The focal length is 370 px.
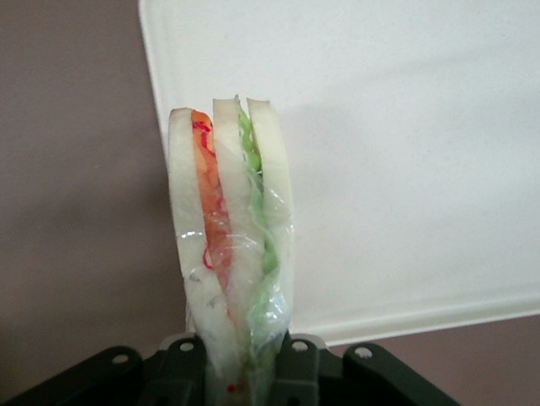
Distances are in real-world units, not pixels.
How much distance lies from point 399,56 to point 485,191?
11.4cm

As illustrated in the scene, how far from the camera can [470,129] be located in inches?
9.97

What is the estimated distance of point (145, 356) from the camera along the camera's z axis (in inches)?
10.95

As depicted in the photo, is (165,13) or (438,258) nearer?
(165,13)

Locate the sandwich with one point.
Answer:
[229,252]

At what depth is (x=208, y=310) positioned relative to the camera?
126 mm

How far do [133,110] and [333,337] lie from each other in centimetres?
21.3

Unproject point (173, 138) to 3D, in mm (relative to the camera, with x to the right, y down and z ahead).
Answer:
(-42, -28, 160)

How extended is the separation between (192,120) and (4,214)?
0.573ft

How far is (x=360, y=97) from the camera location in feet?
0.80

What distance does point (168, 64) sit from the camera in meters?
0.23

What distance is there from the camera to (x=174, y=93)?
23.8 centimetres

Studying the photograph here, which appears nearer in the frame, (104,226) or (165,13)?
(165,13)

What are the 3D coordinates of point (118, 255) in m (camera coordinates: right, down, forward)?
(-0.106, 0.037, 0.262)

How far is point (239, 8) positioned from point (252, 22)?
0.01 m

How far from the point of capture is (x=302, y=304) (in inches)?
10.70

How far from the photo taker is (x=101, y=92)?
239 mm

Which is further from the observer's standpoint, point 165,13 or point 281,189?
point 165,13
